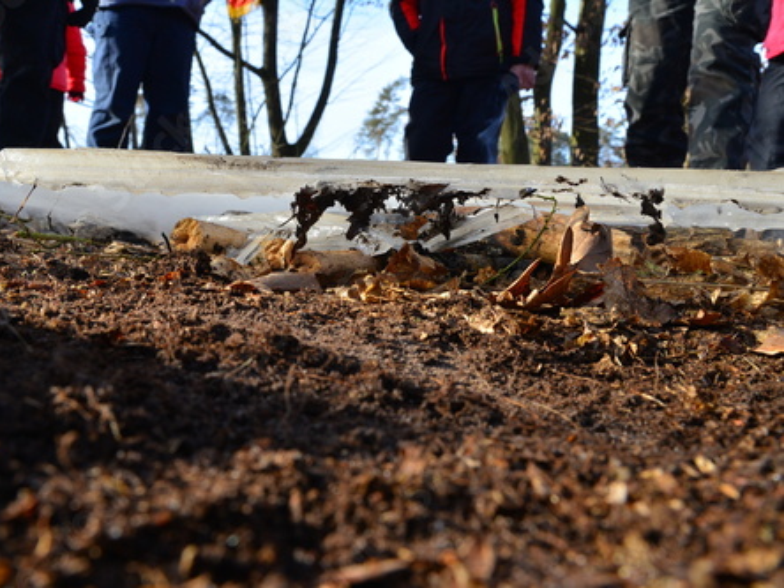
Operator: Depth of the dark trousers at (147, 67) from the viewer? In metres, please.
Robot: 3.90
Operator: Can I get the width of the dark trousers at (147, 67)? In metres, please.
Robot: 0.34
